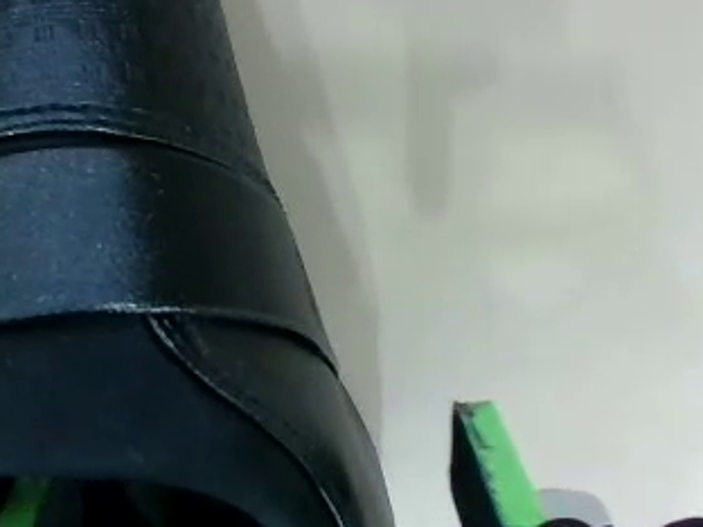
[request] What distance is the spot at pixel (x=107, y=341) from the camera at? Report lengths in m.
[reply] ~0.093 metres.
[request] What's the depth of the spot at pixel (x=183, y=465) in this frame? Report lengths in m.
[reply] ~0.096 metres.
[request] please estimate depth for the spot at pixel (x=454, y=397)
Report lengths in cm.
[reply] ~20.9 centimetres.
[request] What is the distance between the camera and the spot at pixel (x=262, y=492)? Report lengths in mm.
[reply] ~104 millimetres.
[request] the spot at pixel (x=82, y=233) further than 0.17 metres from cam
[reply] No.
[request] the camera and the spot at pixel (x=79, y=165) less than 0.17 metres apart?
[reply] Yes.
